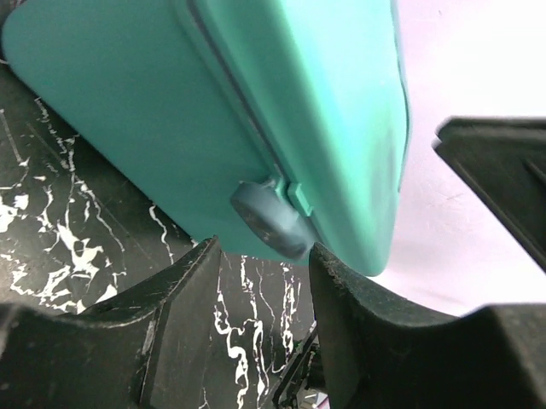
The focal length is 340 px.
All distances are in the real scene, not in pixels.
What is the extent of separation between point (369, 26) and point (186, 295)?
14.6 centimetres

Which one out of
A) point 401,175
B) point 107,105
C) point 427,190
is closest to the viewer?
point 107,105

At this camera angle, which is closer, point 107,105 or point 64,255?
point 107,105

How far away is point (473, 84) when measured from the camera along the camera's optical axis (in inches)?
20.62

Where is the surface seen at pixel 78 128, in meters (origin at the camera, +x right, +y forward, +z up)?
(-0.105, 0.185, 0.044)

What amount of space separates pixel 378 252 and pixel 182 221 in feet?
0.460

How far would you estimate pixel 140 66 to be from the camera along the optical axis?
127 millimetres

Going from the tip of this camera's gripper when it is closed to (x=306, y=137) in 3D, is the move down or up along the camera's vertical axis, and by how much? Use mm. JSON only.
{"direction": "up", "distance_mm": 44}

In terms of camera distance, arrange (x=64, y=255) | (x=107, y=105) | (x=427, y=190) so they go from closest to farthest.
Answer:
(x=107, y=105)
(x=64, y=255)
(x=427, y=190)

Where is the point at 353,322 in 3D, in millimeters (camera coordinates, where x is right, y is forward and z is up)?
(18, 70, -24)

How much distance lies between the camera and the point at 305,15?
0.098 m

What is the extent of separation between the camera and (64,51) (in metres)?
0.136

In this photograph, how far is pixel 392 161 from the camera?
209mm

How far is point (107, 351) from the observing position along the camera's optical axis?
0.161 feet

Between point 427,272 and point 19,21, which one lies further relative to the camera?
point 427,272

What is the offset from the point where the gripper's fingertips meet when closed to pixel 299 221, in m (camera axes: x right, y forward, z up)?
(0.017, 0.003, 0.012)

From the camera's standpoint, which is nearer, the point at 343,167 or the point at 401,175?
the point at 343,167

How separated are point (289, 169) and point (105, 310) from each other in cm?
8.9

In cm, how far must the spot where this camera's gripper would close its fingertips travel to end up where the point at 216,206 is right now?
6.2

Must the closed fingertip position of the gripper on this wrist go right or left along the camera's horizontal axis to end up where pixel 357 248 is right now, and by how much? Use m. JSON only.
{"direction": "right", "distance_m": 0.052}

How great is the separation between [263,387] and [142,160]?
1.090 feet

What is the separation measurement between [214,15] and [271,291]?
350 mm

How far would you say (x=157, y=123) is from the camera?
0.152m

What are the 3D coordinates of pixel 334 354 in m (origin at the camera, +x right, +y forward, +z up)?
(0.018, 0.090, -0.040)

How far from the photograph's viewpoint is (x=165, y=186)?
8.13 inches

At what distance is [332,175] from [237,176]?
0.048 metres

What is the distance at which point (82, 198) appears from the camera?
0.198 meters
